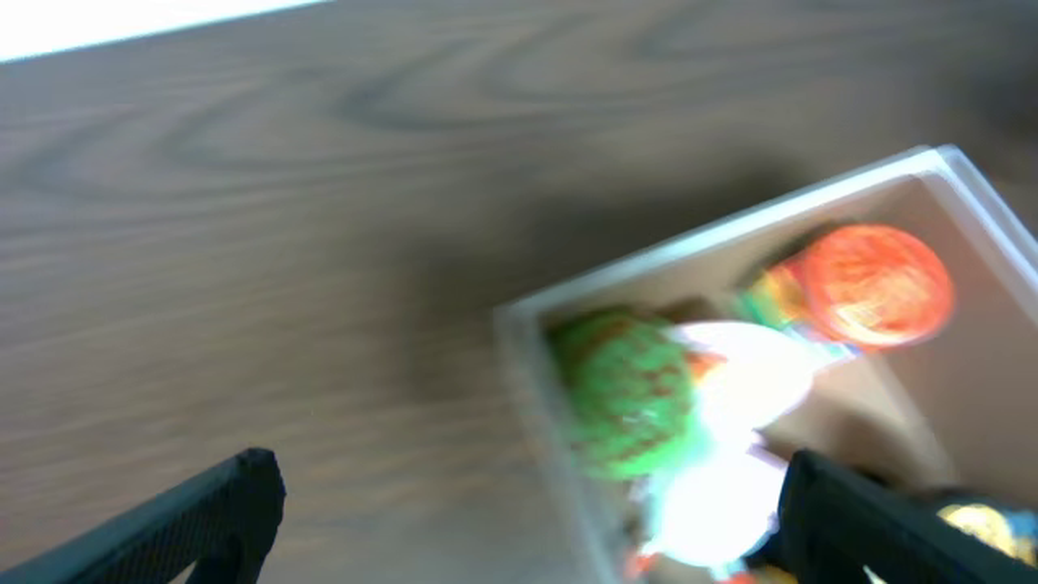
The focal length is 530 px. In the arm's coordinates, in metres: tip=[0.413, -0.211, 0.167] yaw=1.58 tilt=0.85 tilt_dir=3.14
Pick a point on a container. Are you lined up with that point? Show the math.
Container: pixel (917, 412)
Where the gripper would land if lowered vertically: (512, 500)
Error right in the image ≈ 0.201 m
Error up in the image ≈ 0.042 m
Image right, in the arm's axes = (cos(yaw), sin(yaw)) = (cos(1.58), sin(1.58)) = (-0.009, 1.000)
Image up, in the arm's axes = (-sin(yaw), cos(yaw)) = (-1.000, -0.009)
Move = error right * image right + error up * image up = 0.201 * (-0.009, 1.000) + 0.042 * (-1.000, -0.009) = (-0.044, 0.201) m
Goal = tip + move = (0.413, -0.211) + (-0.044, 0.201) = (0.369, -0.010) m
Length of the move = sqrt((-0.044)^2 + 0.201^2) = 0.206 m
Lined up (within 0.02 m)? 0.206 >= 0.02, so no
